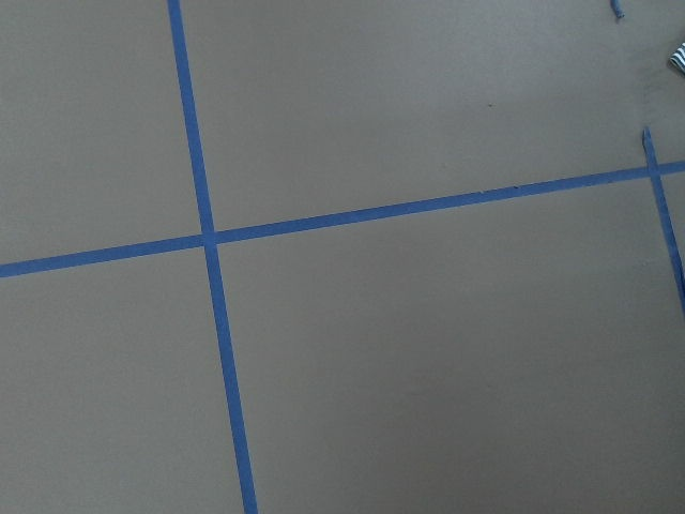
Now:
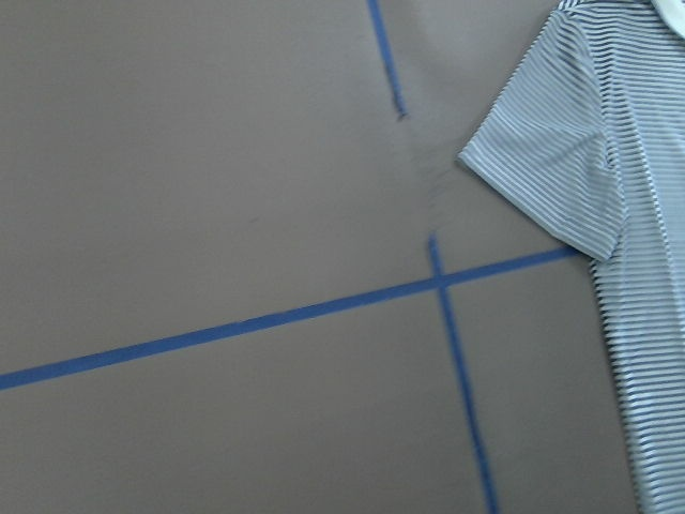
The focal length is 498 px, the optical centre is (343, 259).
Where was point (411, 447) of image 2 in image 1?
[627, 313]
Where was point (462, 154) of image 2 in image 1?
[675, 56]
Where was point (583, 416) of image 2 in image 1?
out of view
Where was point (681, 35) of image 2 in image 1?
out of view
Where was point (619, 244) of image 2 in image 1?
out of view
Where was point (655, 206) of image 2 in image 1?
out of view
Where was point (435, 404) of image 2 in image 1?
[648, 278]
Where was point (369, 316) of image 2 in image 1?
[591, 197]
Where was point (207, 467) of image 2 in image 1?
[456, 311]
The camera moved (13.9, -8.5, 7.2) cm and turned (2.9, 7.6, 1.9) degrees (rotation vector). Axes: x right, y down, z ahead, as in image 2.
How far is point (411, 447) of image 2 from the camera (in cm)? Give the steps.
Same point in image 1: (627, 313)
Lens distortion: small
Without the rotation = (627, 313) rotated by (-2.9, -7.6, -1.9) degrees = (548, 327)
Parallax in x = 548 − 411 = 137 px
Pixels from centre = 548 − 343 = 205 px
Depth = (focal length × move right − pixels from centre × move ahead) / parallax = (498 × 13.9 − 205 × 7.2) / 137 = (6922.2 − 1476) / 137 = 5446.2 / 137 = 39.8 cm
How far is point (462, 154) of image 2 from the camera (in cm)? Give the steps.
Same point in image 1: (675, 56)
Lens distortion: small
Without the rotation = (675, 56) rotated by (-2.9, -7.6, -1.9) degrees = (576, 89)
Parallax in x = 576 − 462 = 114 px
Pixels from centre = 576 − 343 = 233 px
Depth = (focal length × move right − pixels from centre × move ahead) / parallax = (498 × 13.9 − 233 × 7.2) / 114 = (6922.2 − 1677.6) / 114 = 5244.6 / 114 = 46.0 cm
